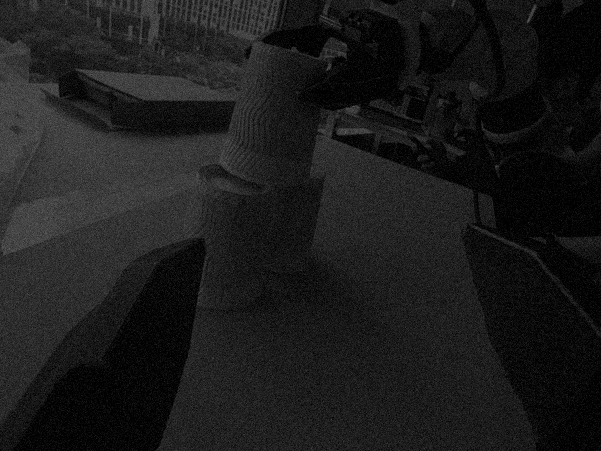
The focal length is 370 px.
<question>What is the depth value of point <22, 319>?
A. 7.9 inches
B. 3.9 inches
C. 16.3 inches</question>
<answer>A.</answer>
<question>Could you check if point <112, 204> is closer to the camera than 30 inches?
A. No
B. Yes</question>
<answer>B.</answer>
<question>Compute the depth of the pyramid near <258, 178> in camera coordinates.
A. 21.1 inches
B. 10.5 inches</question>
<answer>B.</answer>
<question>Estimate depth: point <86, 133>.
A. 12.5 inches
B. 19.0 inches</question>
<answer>B.</answer>
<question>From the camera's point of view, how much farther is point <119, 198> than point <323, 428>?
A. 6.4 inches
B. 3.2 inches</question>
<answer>A.</answer>
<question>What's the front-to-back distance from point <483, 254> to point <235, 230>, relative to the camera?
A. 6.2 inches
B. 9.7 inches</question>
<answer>A.</answer>
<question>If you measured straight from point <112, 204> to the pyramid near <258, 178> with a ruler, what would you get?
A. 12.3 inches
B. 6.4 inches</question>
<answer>B.</answer>
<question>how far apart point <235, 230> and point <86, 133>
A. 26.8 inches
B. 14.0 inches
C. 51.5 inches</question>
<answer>B.</answer>
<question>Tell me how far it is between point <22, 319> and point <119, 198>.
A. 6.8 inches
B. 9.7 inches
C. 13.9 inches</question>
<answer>A.</answer>
